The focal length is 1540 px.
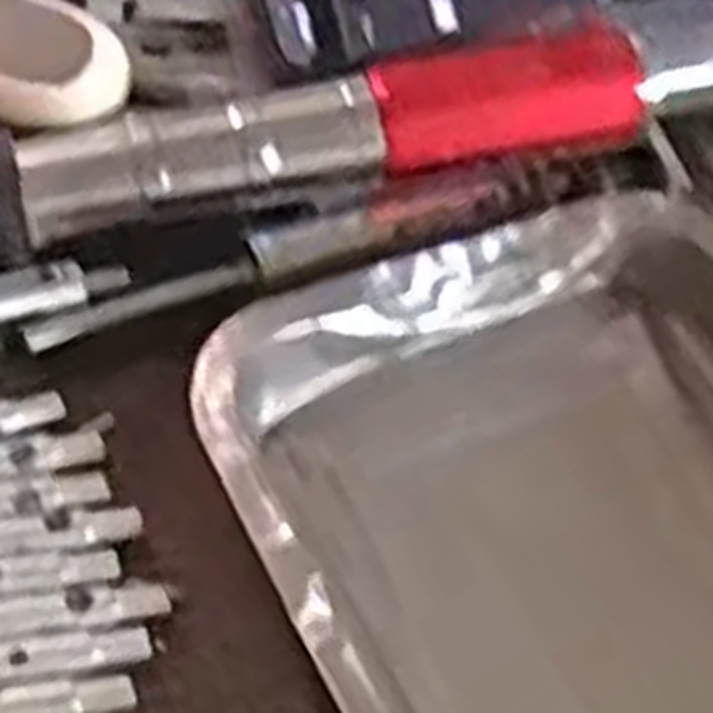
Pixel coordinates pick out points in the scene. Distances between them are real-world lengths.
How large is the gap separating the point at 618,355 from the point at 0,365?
0.19m

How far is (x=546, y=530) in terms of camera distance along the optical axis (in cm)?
45.6

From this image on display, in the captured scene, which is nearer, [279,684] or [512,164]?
[279,684]

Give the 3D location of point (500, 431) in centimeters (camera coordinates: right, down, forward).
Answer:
(4.3, 2.3, 46.9)

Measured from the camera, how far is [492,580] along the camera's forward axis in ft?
1.46

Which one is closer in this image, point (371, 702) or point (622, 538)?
point (371, 702)

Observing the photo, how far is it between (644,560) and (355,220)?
14.0 cm

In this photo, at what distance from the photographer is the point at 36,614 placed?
0.41 meters

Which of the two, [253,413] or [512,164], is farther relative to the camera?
[512,164]

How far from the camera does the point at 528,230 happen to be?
0.49m

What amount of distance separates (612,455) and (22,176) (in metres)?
0.20

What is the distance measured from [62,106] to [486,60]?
13.4cm

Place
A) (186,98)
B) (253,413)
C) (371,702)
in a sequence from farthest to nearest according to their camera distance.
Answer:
1. (186,98)
2. (253,413)
3. (371,702)

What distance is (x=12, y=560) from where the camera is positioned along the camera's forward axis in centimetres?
41.4

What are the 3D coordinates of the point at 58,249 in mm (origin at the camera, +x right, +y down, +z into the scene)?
(-93, -33, 474)

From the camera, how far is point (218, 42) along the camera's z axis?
0.51 meters

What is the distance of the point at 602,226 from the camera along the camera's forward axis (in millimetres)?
487

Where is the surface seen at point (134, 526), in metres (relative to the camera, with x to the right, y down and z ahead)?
(-0.063, 0.048, 0.431)

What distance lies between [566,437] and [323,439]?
0.07 m

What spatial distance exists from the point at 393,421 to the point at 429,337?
31 millimetres

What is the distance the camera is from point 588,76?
19.48 inches

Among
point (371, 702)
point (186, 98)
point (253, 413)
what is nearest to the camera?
point (371, 702)

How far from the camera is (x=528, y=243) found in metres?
0.48
